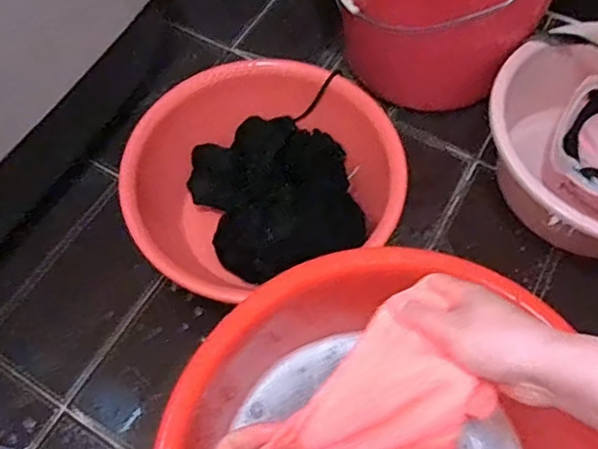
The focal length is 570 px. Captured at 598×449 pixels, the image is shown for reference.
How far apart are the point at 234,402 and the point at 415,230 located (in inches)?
15.56

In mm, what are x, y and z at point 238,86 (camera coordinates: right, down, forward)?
(-88, -202, 818)

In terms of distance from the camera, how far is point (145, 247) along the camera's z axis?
0.678 m

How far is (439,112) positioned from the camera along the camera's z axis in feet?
3.173

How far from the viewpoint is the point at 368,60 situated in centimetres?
95.4

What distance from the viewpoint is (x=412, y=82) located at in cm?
95.3

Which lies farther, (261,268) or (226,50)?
(226,50)

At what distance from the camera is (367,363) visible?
0.426 metres

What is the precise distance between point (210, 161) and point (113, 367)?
0.313 meters

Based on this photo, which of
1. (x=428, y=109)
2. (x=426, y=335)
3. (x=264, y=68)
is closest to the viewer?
(x=426, y=335)

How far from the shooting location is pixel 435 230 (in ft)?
2.723

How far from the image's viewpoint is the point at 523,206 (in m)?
0.835

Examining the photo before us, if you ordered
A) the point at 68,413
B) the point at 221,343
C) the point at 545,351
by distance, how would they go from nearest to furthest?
the point at 545,351, the point at 221,343, the point at 68,413

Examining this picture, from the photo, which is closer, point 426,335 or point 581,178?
point 426,335

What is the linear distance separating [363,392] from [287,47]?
86.3cm

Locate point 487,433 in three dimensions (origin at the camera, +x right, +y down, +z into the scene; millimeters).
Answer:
(181, 202, 559)

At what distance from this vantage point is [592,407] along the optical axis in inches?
13.10

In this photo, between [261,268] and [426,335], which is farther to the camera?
[261,268]

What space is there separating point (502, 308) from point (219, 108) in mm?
553

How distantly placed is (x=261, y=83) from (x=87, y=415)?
19.87 inches

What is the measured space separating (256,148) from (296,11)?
460 mm

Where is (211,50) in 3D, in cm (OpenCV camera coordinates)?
(-15.1, -30.3, 97.4)

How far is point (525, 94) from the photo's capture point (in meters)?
0.909
